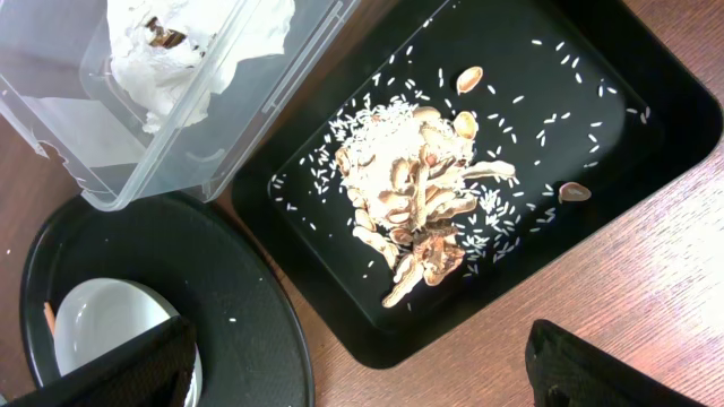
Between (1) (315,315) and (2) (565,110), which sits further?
(1) (315,315)

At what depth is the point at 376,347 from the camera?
0.29 meters

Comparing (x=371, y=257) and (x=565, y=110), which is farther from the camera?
(x=371, y=257)

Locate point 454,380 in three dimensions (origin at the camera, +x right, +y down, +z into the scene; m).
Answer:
(0.078, 0.145, 0.298)

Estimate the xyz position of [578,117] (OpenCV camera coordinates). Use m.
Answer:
(0.146, -0.057, 0.243)

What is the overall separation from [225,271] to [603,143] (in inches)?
12.69

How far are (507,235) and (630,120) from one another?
0.11m

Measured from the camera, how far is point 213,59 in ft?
0.70

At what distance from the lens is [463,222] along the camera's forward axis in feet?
0.90

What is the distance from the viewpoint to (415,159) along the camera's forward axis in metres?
0.27

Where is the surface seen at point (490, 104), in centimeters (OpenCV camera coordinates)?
(9.2, -6.9, 25.7)

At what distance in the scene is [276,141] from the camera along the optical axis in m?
0.29

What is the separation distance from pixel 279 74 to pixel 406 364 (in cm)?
26.2

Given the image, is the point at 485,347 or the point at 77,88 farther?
the point at 77,88

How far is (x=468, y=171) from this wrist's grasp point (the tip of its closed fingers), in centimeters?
19.7

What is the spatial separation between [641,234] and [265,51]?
0.30 metres

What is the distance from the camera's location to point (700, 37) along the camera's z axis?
0.22m

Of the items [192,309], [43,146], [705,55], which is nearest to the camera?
[705,55]

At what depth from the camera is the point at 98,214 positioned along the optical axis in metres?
0.38

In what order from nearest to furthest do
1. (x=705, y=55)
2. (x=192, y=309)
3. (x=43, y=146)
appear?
(x=705, y=55)
(x=43, y=146)
(x=192, y=309)

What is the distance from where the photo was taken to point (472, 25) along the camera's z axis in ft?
0.83

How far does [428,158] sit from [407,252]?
0.07 m

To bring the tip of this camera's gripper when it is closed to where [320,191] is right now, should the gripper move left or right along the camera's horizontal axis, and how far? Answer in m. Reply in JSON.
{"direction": "left", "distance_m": 0.031}

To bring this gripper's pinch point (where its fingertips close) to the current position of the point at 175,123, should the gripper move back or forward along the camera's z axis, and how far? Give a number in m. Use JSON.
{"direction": "forward", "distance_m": 0.127}

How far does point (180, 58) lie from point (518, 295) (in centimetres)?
31.7

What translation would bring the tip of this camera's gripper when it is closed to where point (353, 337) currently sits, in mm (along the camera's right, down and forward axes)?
(-4, 70, 191)

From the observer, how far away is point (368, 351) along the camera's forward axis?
28.4 centimetres
